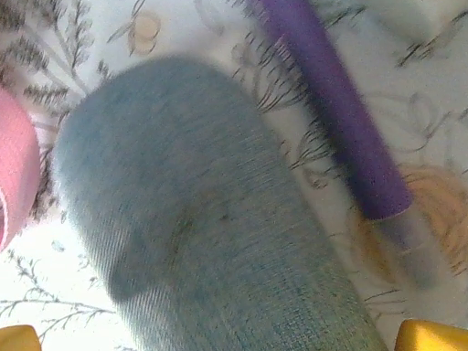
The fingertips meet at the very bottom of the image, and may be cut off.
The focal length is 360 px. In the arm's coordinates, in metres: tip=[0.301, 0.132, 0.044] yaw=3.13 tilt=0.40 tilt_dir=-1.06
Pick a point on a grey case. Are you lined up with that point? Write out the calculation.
Grey case: at (220, 288)
Where the gripper would land: (218, 341)
Gap right in the image ≈ 0.002 m
Gap up in the image ≈ 0.017 m
Image right, in the arm's axes = (cos(yaw), sin(yaw)) = (cos(3.13), sin(3.13)) = (-1.000, 0.012)
Image up, in the arm's axes = (-sin(yaw), cos(yaw)) = (-0.012, -1.000)
Move = gap right * image right + gap up * image up = 0.002 * (-1.000, 0.012) + 0.017 * (-0.012, -1.000) = (-0.002, -0.017) m
Target = tip + move = (0.301, 0.132) + (-0.002, -0.017) = (0.299, 0.115) m
Distance to move = sqrt((-0.002)^2 + (-0.017)^2) = 0.017 m
Lined up (within 0.02 m)? 0.017 < 0.02, so yes
